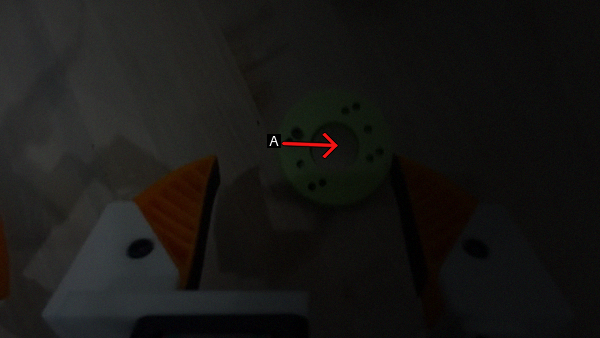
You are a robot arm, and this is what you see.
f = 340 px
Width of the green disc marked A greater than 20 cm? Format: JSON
{"answer": false}
